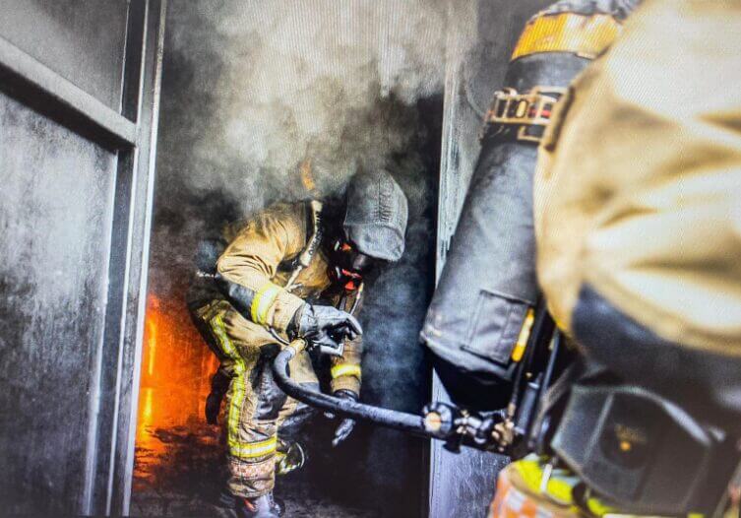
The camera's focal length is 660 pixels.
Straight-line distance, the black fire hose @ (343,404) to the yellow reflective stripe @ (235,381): 0.43 m.
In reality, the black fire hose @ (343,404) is 0.06 m wide.
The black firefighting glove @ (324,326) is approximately 0.15 m in width.
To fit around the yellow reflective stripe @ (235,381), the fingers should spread 0.04 m.
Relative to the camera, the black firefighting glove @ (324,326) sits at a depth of 2.34 m.
